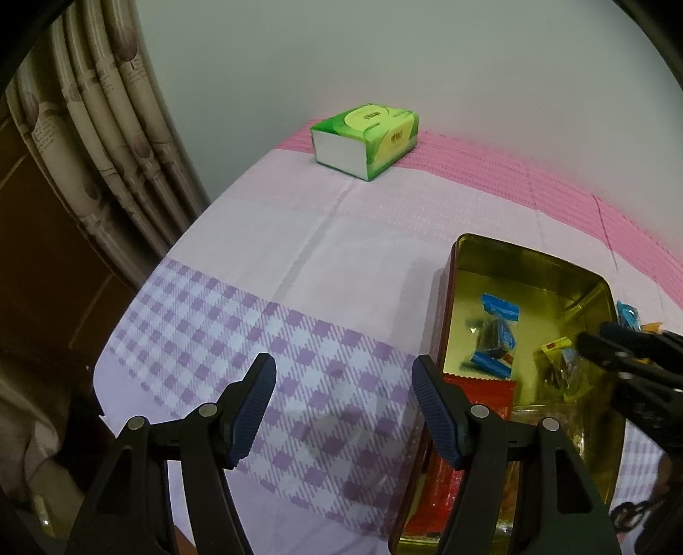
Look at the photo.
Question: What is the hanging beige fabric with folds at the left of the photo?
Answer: A patterned curtain

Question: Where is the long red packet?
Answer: The long red packet is inside the gold-coloured container.

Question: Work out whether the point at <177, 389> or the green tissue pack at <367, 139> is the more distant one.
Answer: Ranking the point at <177, 389> and the green tissue pack at <367, 139> by depth, the farther comes out as the green tissue pack at <367, 139>.

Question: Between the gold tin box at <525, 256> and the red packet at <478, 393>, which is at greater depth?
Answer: Of the gold tin box at <525, 256> and the red packet at <478, 393>, the camera is farther from the gold tin box.

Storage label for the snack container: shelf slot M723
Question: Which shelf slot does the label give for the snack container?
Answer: The label gives shelf slot M723 for the snack container.

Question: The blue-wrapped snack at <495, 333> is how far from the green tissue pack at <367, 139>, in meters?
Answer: Going straight from the green tissue pack at <367, 139> to the blue-wrapped snack at <495, 333> covers 0.265 meters.

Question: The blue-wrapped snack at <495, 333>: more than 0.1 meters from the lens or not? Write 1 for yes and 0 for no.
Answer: 1

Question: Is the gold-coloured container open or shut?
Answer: The gold-coloured container is open.

